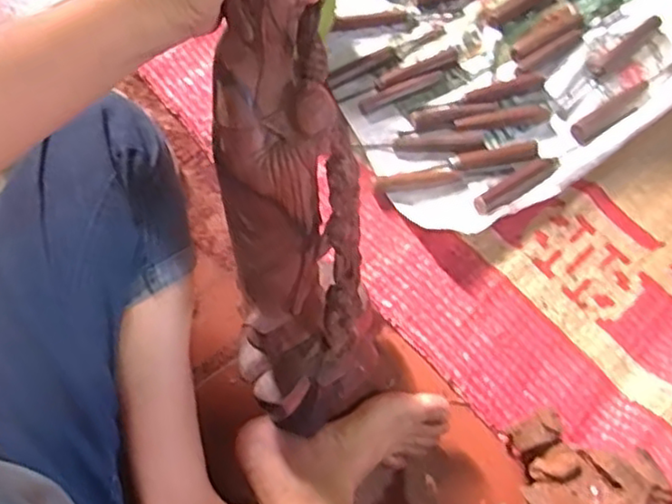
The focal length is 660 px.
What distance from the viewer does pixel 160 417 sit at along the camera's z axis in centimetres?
50.4

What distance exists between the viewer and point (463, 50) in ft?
2.702

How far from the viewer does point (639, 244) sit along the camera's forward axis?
73.9 centimetres

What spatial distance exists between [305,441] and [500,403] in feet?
0.717

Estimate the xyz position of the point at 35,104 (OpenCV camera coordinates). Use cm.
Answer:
(-15.4, -7.6, 32.9)

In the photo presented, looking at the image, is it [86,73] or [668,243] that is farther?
[668,243]

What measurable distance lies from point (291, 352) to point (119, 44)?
0.282 metres

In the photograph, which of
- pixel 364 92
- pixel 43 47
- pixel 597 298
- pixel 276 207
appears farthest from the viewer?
pixel 364 92

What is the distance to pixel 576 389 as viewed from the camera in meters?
0.679

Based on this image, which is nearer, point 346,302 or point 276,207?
point 276,207

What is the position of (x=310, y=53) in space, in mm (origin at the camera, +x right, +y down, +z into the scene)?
(-16, -124, 410)

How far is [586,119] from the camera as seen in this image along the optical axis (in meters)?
0.783

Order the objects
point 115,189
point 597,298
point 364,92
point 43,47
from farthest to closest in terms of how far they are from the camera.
point 364,92, point 597,298, point 115,189, point 43,47

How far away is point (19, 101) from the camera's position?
1.062ft

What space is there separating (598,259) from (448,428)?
0.258m

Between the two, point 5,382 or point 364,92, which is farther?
point 364,92

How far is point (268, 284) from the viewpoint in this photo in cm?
46.8

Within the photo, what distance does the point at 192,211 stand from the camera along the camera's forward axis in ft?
2.417

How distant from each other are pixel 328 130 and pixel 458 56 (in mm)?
483

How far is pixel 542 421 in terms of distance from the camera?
1.984ft

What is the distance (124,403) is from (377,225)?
35.4 cm

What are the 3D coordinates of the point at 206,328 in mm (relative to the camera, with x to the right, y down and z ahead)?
(-137, 81, 689)

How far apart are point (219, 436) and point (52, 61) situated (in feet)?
1.424
